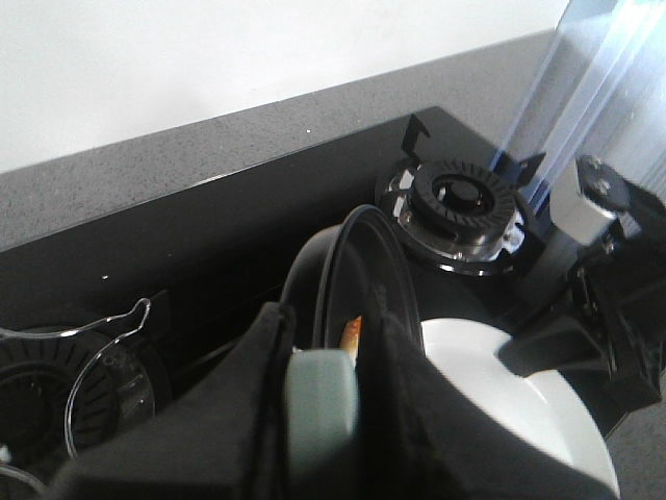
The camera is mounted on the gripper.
Operator: Is the point at 306,107 more in the foreground than the point at 612,247? Yes or no?
Robot: no
Operator: Which of the point at 328,308 and the point at 648,224 is at the front, depth-wise?
Robot: The point at 328,308, it seems.
Operator: Tell me the depth offset from the point at 565,354 to the point at 151,290. In cm, please.
Robot: The point at 151,290 is farther by 9.9 centimetres.
Operator: What's the depth to the point at 216,430? In cm, please.
Robot: 6.7 centimetres from the camera.
